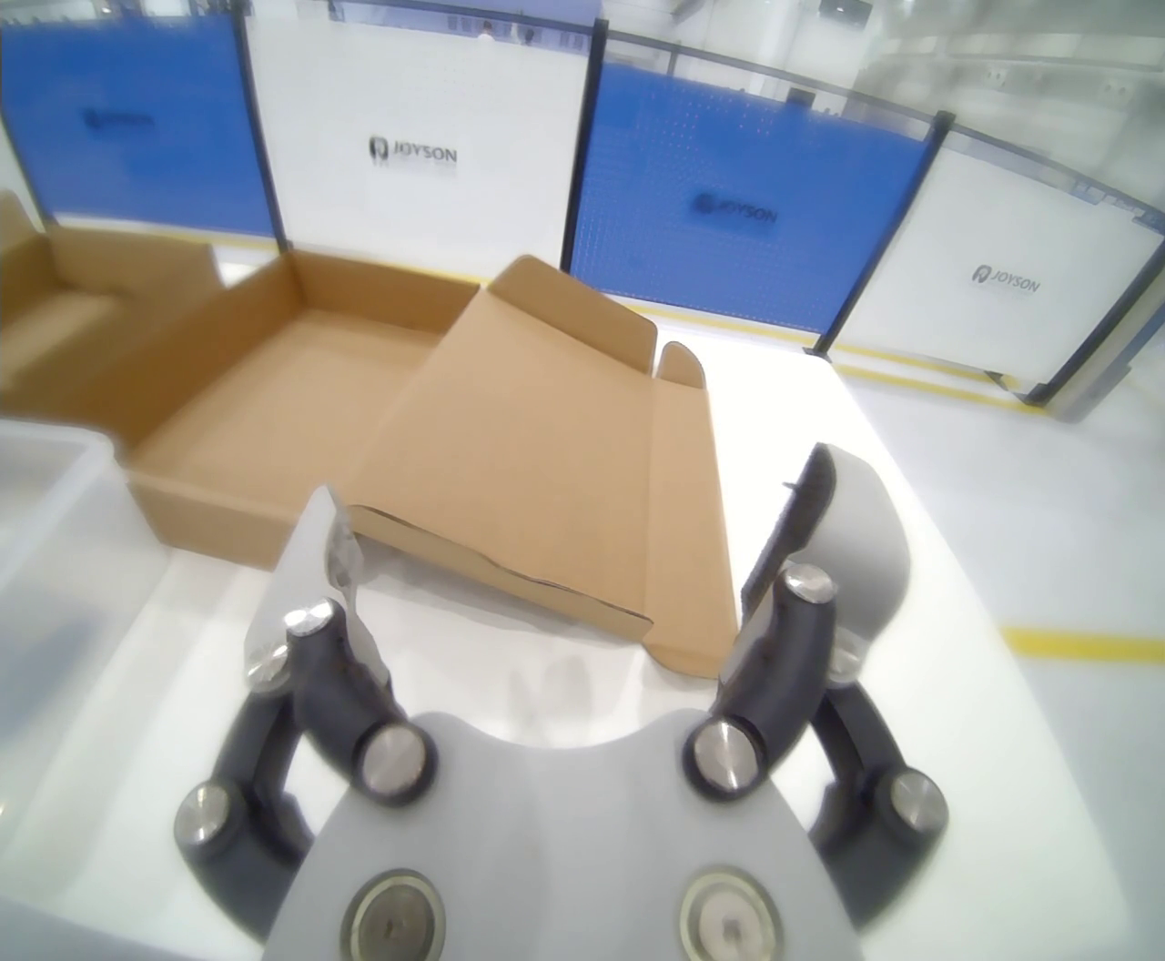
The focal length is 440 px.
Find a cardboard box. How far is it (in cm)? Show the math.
Pixel: (515, 445)
Edges: (139, 349), (719, 492)
Size in pixels = √((719 - 139)² + (492 - 349)²) = 597 px
Actual size ≈ 48.1 cm
Distance = focal length · actual size / size in pixels = 440 · 48.1 / 597 = 35.5 cm
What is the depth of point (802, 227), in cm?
204.8
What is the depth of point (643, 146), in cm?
186.6
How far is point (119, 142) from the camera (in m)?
1.958
